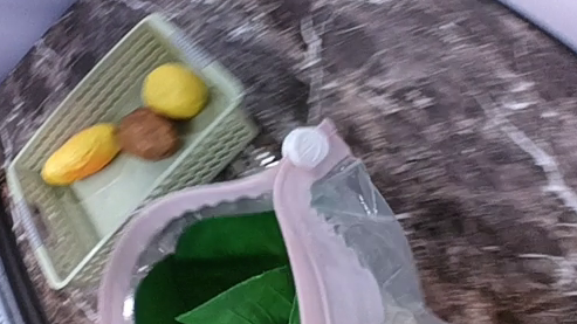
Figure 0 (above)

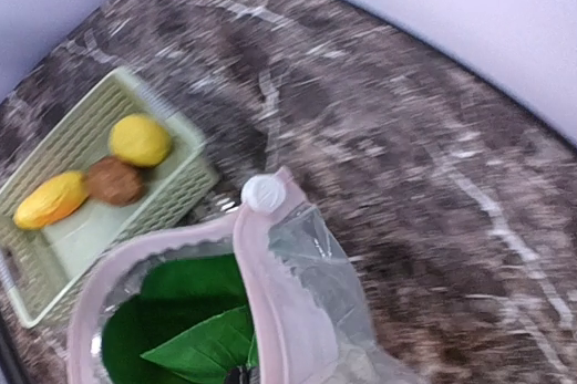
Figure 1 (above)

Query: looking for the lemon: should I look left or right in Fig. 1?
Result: left
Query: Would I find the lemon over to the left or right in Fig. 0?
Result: left
